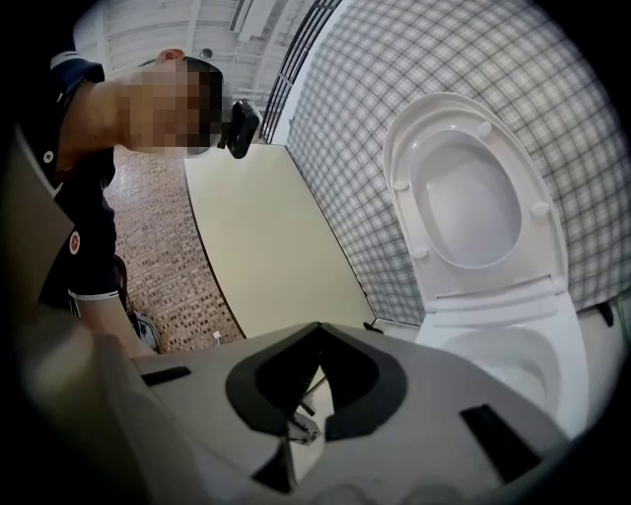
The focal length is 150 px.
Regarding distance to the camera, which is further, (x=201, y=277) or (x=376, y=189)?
(x=201, y=277)

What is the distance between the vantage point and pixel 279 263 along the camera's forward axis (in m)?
0.885

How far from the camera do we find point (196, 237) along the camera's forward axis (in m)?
1.951

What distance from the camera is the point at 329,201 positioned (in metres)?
1.038

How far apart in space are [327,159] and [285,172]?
1.326 feet

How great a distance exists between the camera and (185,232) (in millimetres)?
1883

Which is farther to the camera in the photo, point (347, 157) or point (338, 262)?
point (338, 262)

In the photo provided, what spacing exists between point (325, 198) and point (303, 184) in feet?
0.812

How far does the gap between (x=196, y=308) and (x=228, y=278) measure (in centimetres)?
172.4

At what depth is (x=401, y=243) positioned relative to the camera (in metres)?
0.673

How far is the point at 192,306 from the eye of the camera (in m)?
1.701

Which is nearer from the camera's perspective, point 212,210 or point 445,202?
point 445,202

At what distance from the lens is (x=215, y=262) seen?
70.9cm

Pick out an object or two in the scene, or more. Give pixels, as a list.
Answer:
- lid (473,197)

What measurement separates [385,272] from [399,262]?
0.137 meters

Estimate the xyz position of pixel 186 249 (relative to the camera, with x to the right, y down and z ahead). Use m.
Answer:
(-1.950, -0.035, 1.844)

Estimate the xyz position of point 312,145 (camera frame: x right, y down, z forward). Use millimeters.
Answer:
(-27, -739, 913)

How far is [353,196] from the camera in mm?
825
